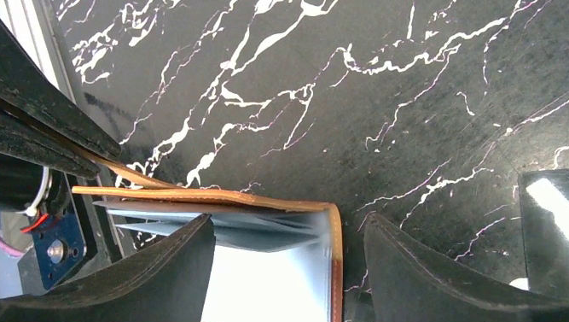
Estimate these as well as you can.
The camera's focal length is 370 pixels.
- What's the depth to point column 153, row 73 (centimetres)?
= 29.2
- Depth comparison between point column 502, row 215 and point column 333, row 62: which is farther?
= point column 333, row 62
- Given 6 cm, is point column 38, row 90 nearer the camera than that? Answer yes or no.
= no
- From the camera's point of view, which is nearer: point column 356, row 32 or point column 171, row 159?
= point column 356, row 32
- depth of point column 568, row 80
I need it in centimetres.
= 15.0
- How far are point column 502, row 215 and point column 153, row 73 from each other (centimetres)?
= 25.6
